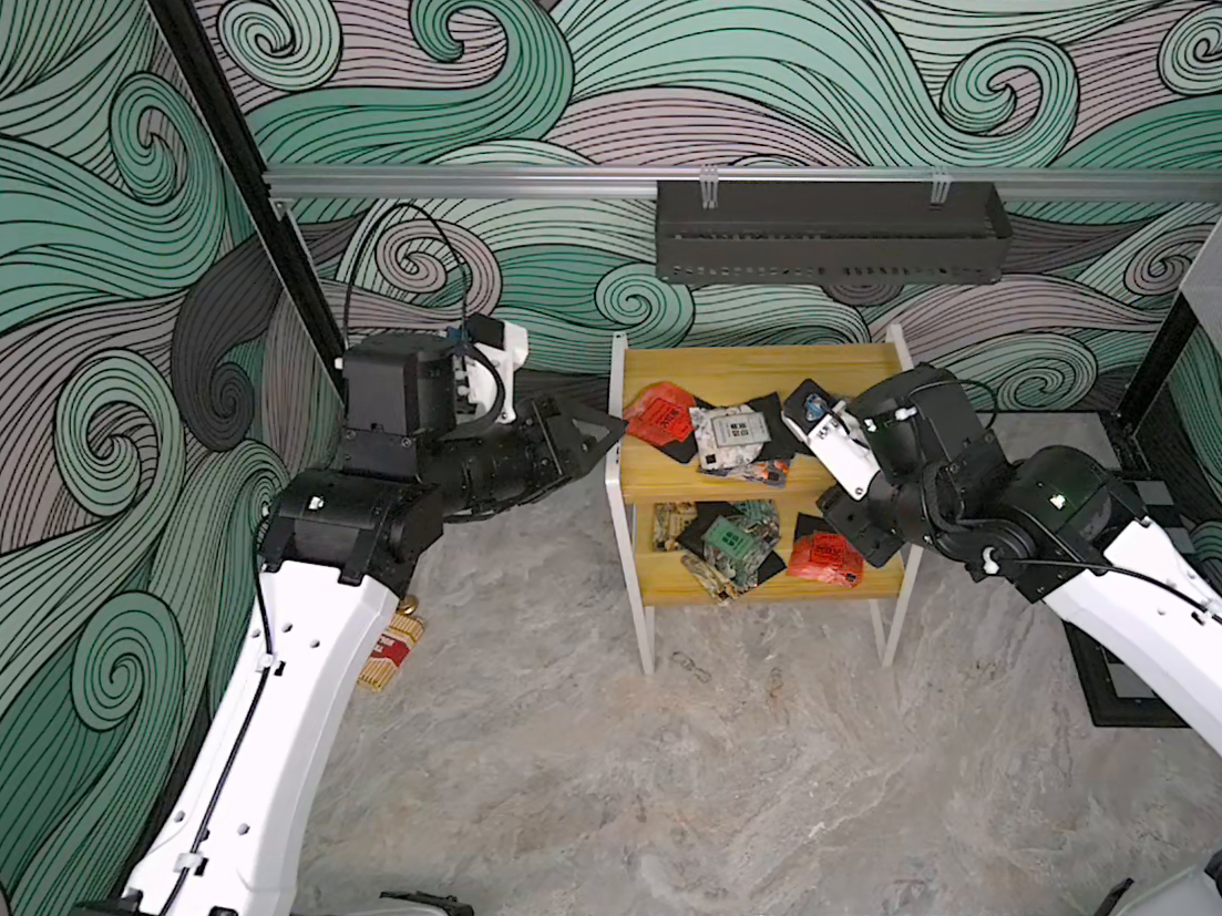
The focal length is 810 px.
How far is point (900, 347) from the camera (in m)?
0.800
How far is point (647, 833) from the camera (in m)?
0.847
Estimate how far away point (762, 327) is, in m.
1.167
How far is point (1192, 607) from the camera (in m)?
0.436
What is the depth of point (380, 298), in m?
1.132
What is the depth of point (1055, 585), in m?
0.459
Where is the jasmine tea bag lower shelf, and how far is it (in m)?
(730, 548), 0.865 m
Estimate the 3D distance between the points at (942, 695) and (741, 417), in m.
0.436
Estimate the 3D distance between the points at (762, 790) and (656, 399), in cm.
43.8
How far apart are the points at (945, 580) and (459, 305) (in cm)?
76.6
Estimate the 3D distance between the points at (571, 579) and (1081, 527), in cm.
72.1
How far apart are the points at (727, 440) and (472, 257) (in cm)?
54.8
